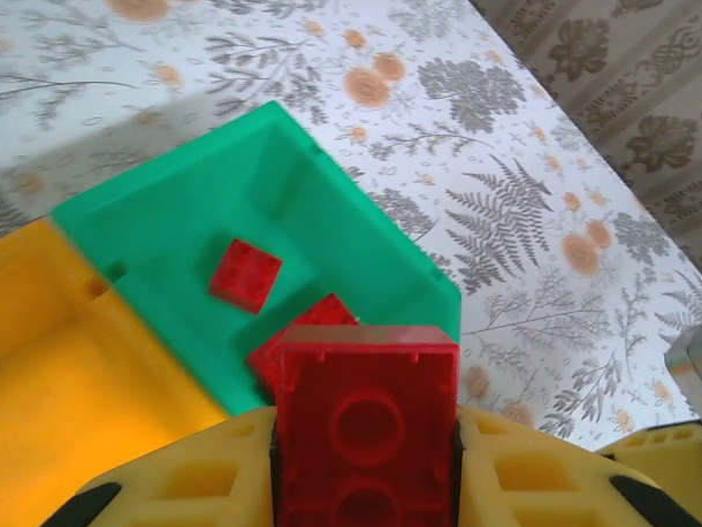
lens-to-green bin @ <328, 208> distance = 24 centimetres
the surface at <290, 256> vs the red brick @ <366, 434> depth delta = 21 centimetres
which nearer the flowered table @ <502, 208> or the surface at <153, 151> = The surface at <153, 151>
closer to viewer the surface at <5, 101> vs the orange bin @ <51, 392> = The orange bin @ <51, 392>
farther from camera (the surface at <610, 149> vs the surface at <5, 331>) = The surface at <610, 149>
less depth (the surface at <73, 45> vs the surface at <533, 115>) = The surface at <73, 45>
